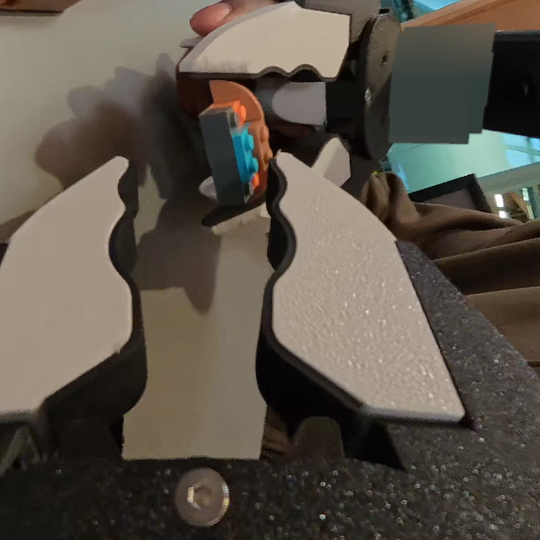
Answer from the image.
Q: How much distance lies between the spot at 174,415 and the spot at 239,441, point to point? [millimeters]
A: roughly 64 mm
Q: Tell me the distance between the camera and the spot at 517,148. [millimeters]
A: roughly 4154 mm
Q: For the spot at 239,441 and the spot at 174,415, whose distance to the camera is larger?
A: the spot at 239,441
